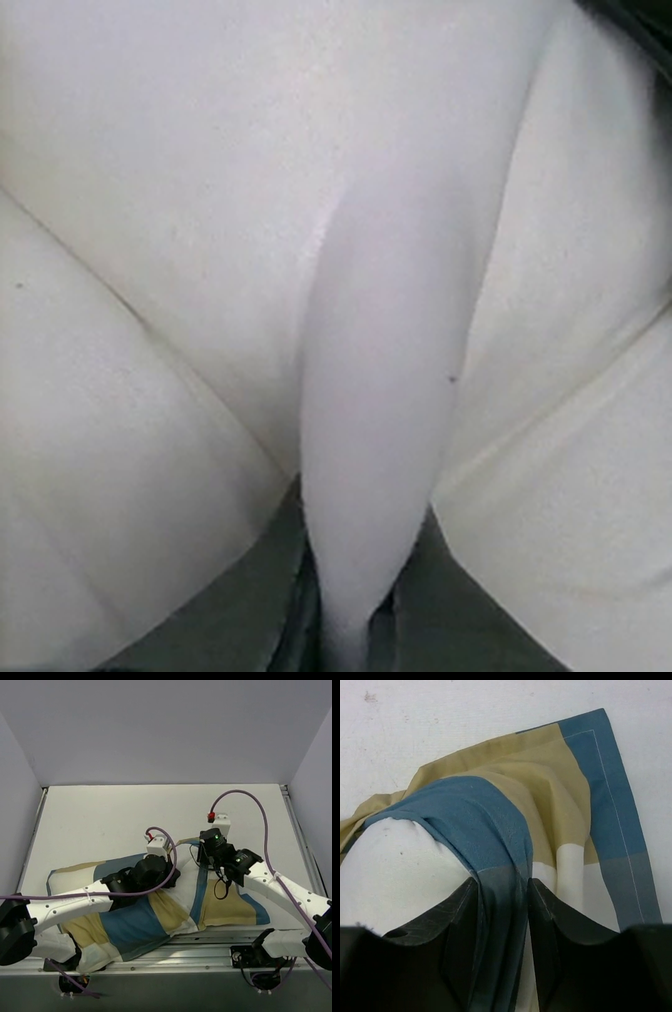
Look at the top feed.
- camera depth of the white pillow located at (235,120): 14 cm
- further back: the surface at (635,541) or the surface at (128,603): the surface at (635,541)
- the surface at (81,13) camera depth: 15 cm
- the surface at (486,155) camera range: 15 cm
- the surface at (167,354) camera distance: 15 cm
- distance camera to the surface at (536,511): 16 cm
